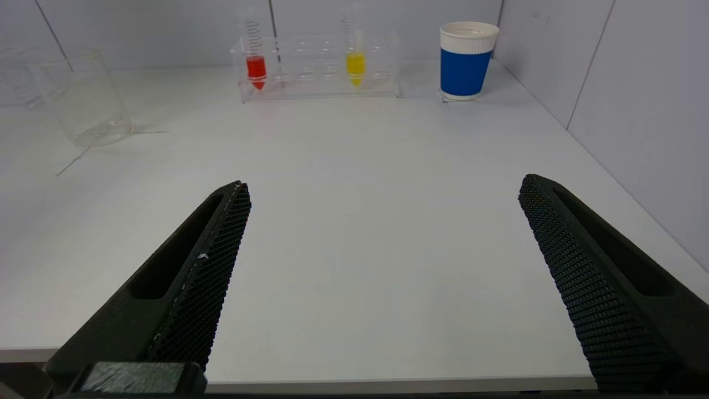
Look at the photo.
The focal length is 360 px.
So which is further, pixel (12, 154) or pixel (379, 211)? Pixel (12, 154)
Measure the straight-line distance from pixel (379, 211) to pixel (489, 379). About 0.166 m
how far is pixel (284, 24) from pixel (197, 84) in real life About 0.184 m
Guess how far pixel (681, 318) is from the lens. About 0.069 m
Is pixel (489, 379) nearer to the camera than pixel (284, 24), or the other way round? Pixel (489, 379)
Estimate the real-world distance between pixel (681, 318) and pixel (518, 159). About 0.350 m
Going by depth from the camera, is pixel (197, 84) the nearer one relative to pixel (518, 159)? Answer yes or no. No
